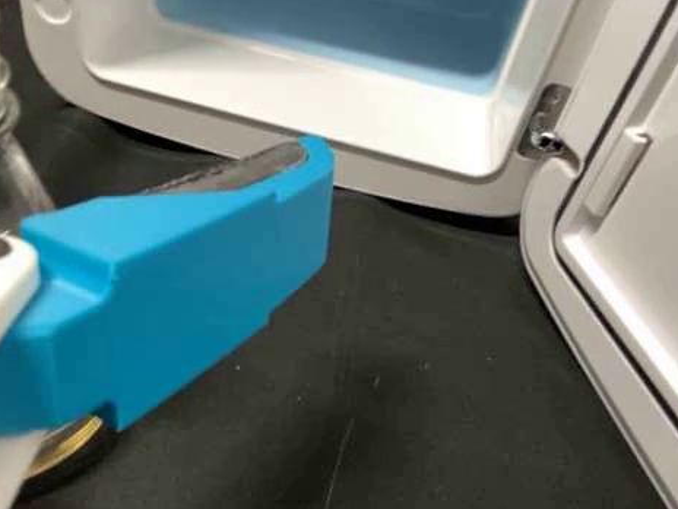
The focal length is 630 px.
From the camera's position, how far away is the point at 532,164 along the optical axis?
11.47 inches

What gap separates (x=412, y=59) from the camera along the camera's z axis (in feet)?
1.266

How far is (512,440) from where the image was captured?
8.96 inches

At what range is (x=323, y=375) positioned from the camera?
23.3 cm

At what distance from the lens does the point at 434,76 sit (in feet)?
1.218

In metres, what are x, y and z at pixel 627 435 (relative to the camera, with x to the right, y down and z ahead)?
(0.100, 0.063, 0.234)

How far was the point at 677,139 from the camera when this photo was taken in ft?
0.715

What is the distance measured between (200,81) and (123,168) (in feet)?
0.202

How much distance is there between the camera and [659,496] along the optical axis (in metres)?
0.222

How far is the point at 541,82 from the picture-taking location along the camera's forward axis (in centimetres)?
27.3

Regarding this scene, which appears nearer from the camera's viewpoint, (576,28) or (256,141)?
(576,28)

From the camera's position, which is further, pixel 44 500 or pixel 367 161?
pixel 367 161

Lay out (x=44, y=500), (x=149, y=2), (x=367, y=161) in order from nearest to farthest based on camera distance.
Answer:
(x=44, y=500) → (x=367, y=161) → (x=149, y=2)

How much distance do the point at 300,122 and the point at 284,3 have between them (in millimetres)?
149

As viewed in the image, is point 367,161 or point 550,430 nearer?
point 550,430

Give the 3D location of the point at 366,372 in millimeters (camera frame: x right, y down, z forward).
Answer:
(10, 44, 238)

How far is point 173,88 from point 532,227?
182mm

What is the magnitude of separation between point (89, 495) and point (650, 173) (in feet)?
0.688

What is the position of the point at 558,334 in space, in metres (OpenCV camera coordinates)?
(0.090, 0.033, 0.272)

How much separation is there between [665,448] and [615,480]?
0.020 metres

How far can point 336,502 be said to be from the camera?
19.8cm

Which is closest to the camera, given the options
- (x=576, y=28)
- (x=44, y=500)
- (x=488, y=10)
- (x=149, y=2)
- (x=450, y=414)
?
(x=44, y=500)

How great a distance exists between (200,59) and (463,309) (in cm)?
19.4
